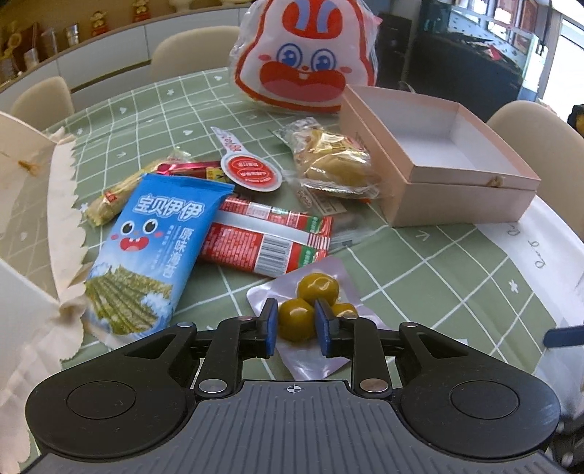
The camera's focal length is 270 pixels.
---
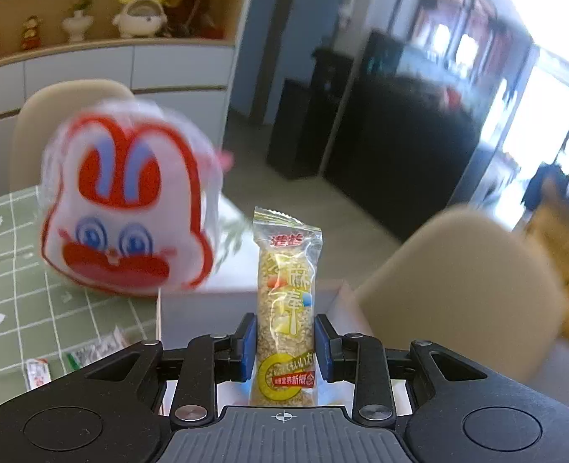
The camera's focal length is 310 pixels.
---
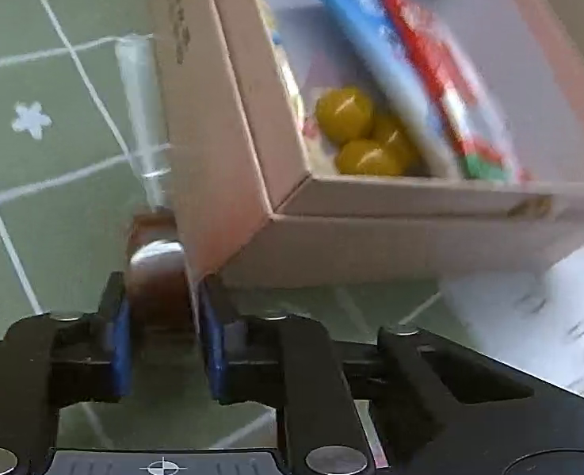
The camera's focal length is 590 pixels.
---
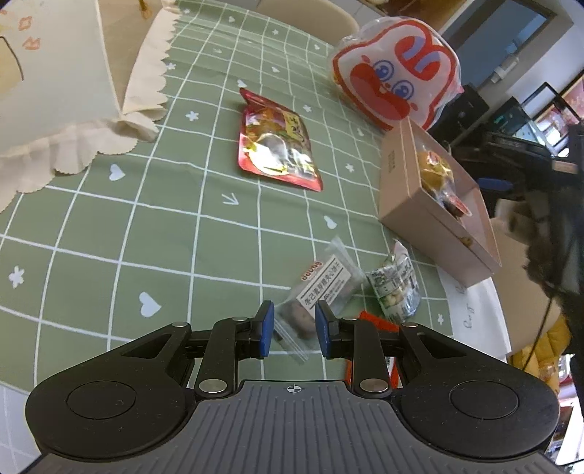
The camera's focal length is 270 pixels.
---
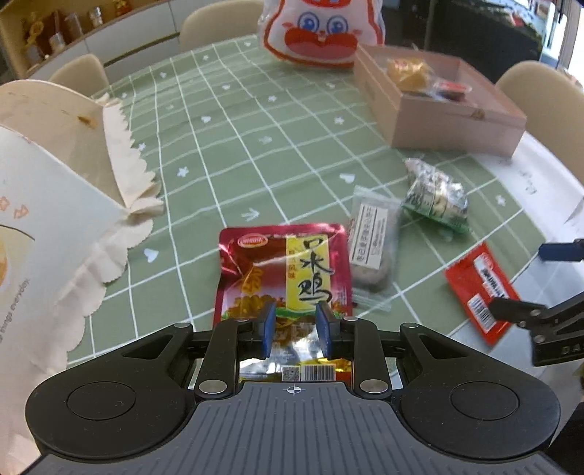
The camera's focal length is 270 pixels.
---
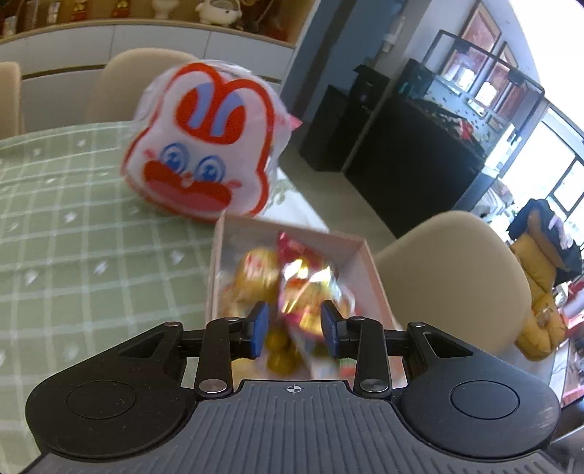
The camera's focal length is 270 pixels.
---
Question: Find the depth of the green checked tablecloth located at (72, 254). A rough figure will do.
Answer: 25 cm

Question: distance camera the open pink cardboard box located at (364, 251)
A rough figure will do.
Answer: 36 cm

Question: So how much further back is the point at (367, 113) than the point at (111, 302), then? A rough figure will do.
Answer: 182 cm

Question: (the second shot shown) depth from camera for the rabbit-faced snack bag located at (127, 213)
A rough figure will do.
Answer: 27 cm

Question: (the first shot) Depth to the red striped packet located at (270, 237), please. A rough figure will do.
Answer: 21 cm

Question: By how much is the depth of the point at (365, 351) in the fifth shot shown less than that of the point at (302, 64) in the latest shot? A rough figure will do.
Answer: 263 cm

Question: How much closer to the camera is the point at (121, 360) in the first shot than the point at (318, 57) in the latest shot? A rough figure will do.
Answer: 253 cm

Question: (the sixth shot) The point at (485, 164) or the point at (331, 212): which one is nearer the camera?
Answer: The point at (485, 164)

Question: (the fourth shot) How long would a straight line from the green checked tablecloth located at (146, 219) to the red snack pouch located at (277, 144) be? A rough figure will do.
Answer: 15 cm

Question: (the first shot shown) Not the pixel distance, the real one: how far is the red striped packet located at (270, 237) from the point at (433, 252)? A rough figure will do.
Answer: 15 cm

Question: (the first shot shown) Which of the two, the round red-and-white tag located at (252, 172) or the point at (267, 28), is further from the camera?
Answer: The point at (267, 28)

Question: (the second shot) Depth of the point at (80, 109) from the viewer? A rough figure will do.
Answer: 67 cm

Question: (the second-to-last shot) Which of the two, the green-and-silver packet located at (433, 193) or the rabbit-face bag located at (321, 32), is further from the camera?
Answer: The rabbit-face bag

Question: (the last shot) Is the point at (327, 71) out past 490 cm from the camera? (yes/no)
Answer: No

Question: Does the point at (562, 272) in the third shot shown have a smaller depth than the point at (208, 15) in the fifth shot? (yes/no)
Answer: Yes

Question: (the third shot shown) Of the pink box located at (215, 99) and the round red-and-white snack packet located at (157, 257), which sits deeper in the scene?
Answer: The pink box

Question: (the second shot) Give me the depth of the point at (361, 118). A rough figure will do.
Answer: 209 cm

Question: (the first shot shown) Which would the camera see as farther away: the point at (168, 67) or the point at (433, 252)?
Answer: The point at (168, 67)

